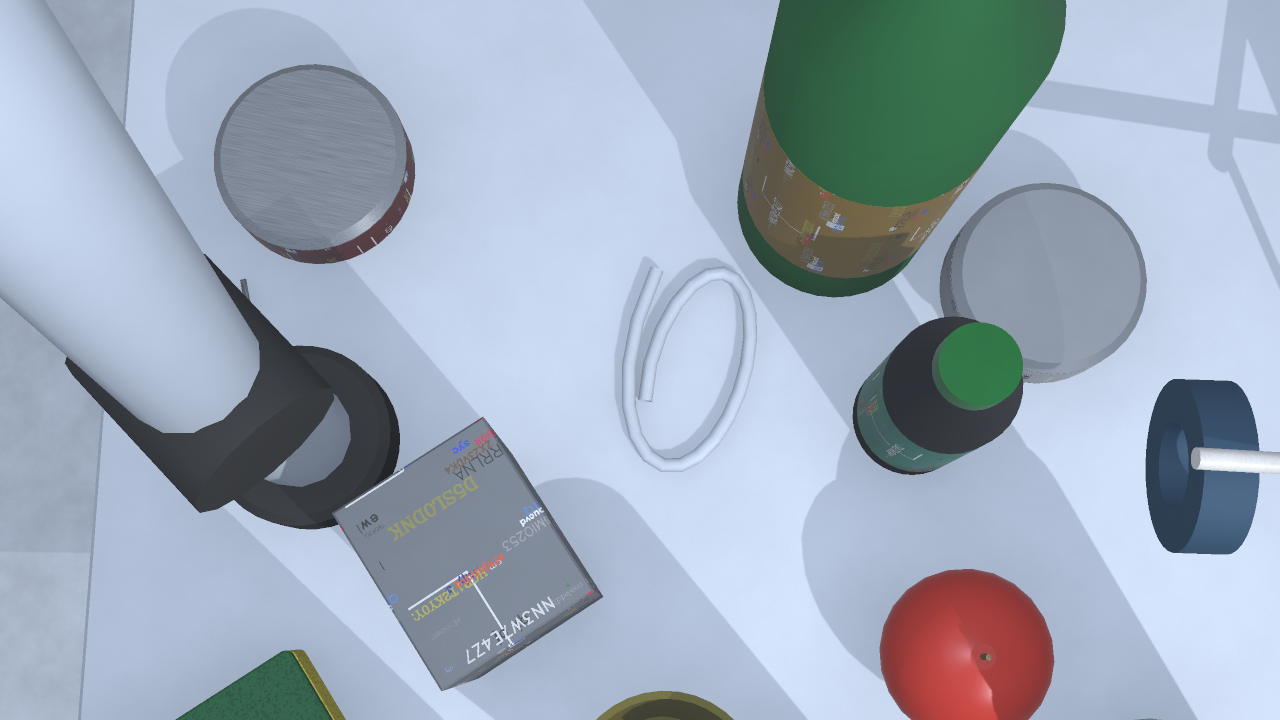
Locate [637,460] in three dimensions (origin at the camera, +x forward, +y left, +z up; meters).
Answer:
(0.689, 0.001, -0.045)

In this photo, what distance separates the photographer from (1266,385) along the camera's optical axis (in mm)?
694

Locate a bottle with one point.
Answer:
(939, 395)

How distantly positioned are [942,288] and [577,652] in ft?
0.749

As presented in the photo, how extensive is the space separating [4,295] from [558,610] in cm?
25.3

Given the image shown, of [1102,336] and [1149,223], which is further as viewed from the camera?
[1149,223]

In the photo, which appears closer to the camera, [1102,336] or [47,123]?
[47,123]

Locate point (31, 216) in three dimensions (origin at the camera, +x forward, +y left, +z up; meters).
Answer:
(0.296, 0.117, 0.028)

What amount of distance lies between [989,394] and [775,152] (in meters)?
0.116

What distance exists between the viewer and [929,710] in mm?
619

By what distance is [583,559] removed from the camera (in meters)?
0.682

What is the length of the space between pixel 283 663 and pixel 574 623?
125 millimetres

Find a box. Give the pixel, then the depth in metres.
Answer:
(467,556), 0.552 metres

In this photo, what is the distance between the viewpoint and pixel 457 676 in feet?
1.788

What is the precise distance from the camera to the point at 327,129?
67.9 centimetres

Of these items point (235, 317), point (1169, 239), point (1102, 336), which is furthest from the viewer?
point (1169, 239)

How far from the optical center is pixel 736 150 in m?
0.713

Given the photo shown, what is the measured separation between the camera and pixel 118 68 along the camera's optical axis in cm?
167.6

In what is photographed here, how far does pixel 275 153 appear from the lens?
67.7 centimetres
